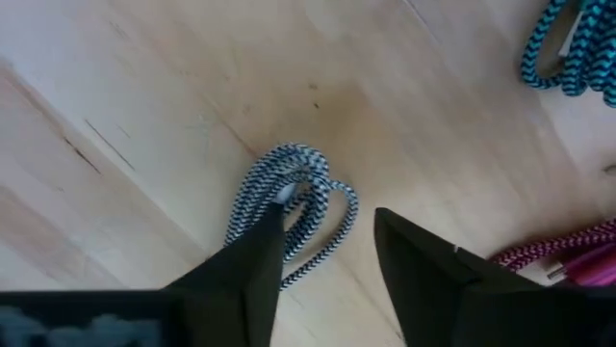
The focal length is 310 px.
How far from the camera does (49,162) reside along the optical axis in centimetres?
12.4

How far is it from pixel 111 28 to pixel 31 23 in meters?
0.028

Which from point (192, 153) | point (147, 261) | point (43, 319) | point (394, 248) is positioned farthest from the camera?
point (147, 261)

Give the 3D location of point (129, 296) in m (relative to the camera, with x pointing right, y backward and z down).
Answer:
(-0.020, -0.035, 0.014)

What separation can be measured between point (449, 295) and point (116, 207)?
0.416 feet

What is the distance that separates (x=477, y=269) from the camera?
66mm

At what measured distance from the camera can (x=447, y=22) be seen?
95 mm

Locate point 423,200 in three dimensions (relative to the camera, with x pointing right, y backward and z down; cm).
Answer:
(4.4, -11.8, 1.1)

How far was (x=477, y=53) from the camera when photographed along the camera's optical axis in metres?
0.097

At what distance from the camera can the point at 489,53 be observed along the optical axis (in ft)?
0.318

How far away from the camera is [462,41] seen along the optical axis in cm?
9.6

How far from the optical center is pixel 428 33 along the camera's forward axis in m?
0.096

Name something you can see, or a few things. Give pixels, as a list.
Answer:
- black-and-white cable (310, 214)

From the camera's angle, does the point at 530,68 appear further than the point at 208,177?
No

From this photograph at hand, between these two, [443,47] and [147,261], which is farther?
[147,261]

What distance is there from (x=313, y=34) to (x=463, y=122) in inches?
2.29

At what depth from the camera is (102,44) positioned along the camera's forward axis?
4.13 inches
